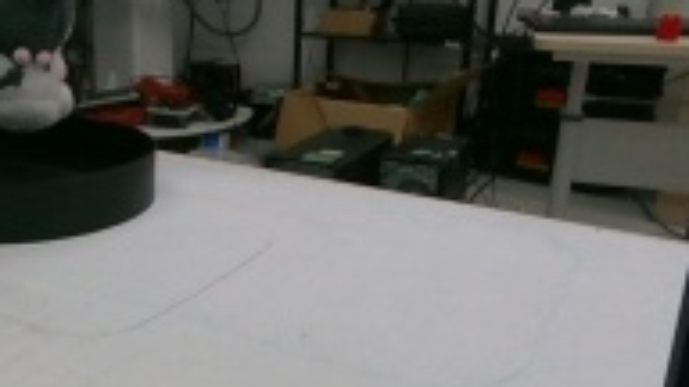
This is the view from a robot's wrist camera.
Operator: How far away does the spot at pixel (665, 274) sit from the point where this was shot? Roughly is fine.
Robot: 0.38 m
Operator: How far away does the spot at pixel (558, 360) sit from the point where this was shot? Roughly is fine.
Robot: 0.29 m
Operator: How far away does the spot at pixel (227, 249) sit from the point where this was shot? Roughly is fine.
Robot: 0.38 m
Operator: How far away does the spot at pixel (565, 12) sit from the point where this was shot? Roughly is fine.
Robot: 1.83 m
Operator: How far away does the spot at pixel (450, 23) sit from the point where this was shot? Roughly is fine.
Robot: 3.09 m
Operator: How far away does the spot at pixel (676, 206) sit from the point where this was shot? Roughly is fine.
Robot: 2.57 m
